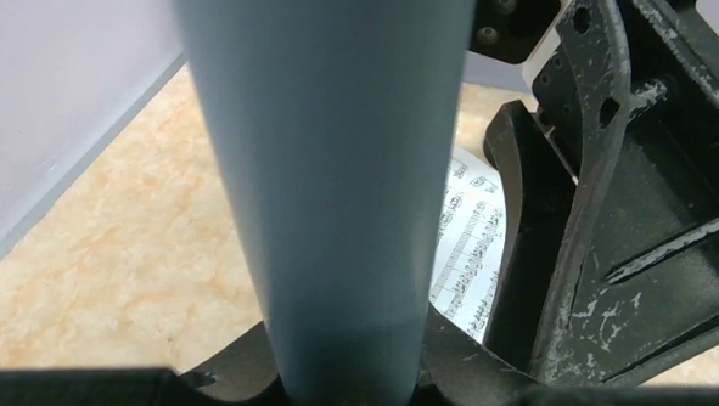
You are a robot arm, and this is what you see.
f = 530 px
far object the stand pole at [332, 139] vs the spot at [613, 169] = the spot at [613, 169]
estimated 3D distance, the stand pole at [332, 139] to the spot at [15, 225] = 607 mm
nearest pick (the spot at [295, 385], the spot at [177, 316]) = the spot at [295, 385]
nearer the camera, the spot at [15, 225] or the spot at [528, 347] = the spot at [528, 347]
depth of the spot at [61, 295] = 478 mm
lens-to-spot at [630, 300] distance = 129 mm
